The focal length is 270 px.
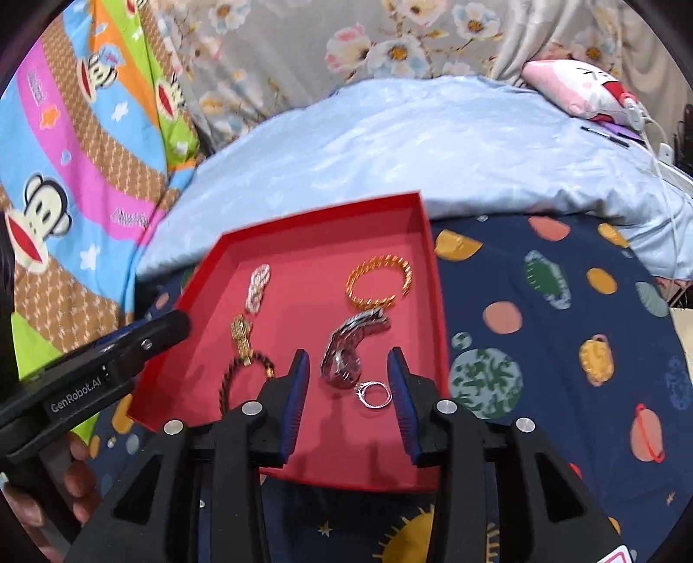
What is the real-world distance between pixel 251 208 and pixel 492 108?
0.629m

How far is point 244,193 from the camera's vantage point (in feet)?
1.343

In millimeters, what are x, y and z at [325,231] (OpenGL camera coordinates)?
(-24, 65, -281)

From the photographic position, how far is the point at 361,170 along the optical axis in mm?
338

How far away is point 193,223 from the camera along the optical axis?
39.6cm

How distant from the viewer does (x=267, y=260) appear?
31.1 cm

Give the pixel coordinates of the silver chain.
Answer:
(347,351)

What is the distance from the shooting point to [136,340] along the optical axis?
3.99 inches

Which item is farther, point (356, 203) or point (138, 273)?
point (138, 273)

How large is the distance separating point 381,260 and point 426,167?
15.6 cm

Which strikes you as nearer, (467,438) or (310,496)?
(467,438)

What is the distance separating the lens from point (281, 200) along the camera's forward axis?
34.2cm

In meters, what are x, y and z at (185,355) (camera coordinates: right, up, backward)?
(-0.165, -0.064, -0.230)

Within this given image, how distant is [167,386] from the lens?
0.657 feet

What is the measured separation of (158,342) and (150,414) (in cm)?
12.7

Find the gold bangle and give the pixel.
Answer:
[379,282]

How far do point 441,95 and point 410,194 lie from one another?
0.646 m

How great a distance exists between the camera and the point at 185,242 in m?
0.358
